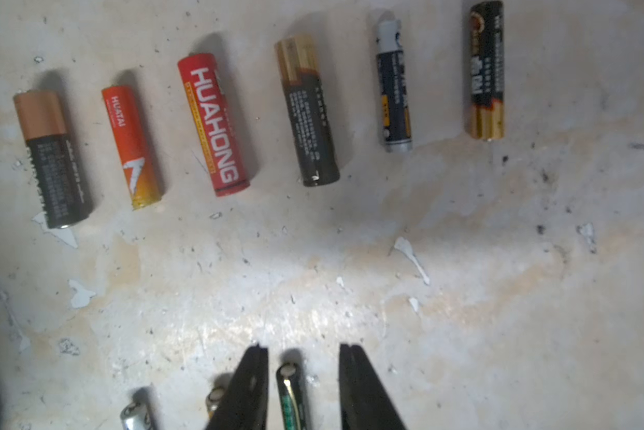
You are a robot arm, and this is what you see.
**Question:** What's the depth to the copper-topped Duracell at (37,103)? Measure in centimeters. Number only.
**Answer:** 12.7

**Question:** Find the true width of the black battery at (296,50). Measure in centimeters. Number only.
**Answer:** 1.3

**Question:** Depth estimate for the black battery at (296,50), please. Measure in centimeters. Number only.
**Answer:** 11.8

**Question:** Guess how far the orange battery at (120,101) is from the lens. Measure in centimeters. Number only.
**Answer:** 12.7

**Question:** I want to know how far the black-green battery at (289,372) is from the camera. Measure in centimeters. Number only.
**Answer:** 13.8

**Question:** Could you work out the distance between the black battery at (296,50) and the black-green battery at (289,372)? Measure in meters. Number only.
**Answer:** 0.114

